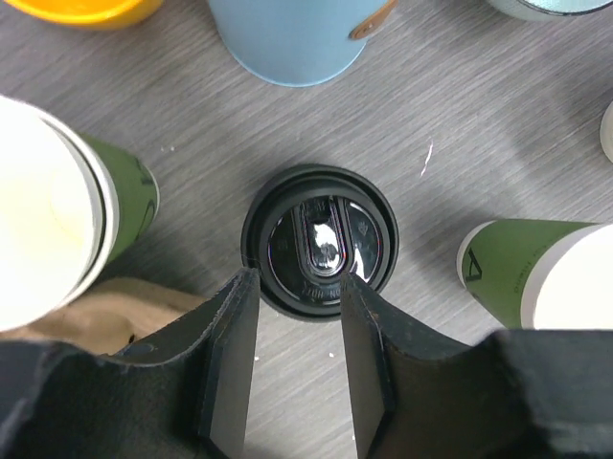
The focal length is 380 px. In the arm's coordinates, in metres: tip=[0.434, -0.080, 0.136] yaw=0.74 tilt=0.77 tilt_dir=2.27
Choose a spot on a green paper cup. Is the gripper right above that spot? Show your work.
Green paper cup: at (539, 273)
Going straight down, the gripper lands at: (295, 256)
Error right in the image ≈ 0.113 m
Error up in the image ≈ -0.003 m
Image right, in the arm's axes = (cos(yaw), sin(yaw)) = (cos(0.74), sin(0.74)) = (0.738, 0.674)
Image up, in the arm's axes = (-sin(yaw), cos(yaw)) = (-0.674, 0.738)
Move = error right × image right + error up × image up = 0.113 × (0.738, 0.674) + (-0.003) × (-0.674, 0.738) = (0.085, 0.074) m
Goal = tip + move = (0.434, -0.080) + (0.085, 0.074) = (0.519, -0.006) m
Distance to move = √(0.085² + 0.074²) = 0.113 m
Lined up (within 0.02 m)? 0.113 ≥ 0.02, so no
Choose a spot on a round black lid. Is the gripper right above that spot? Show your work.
Round black lid: at (320, 224)
Going straight down, the gripper lands at: (295, 256)
Error right in the image ≈ 0.013 m
Error up in the image ≈ 0.017 m
Image right, in the arm's axes = (cos(yaw), sin(yaw)) = (cos(0.74), sin(0.74)) = (0.738, 0.674)
Image up, in the arm's axes = (-sin(yaw), cos(yaw)) = (-0.674, 0.738)
Move = error right × image right + error up × image up = 0.013 × (0.738, 0.674) + 0.017 × (-0.674, 0.738) = (-0.002, 0.021) m
Goal = tip + move = (0.434, -0.080) + (-0.002, 0.021) = (0.432, -0.059) m
Distance to move = √((-0.002)² + 0.021²) = 0.021 m
Lined up (within 0.02 m)? 0.021 ≥ 0.02, so no
